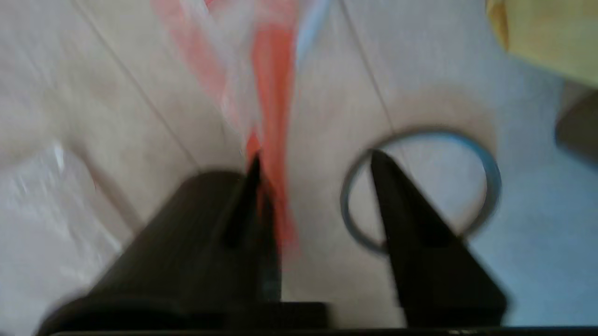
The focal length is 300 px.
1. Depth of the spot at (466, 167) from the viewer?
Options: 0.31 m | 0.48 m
0.48 m
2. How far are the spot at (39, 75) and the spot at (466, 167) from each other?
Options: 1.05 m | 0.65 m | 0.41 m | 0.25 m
0.65 m
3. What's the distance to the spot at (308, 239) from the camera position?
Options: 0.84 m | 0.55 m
0.55 m
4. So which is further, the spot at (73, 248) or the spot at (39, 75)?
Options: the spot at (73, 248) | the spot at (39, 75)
the spot at (73, 248)
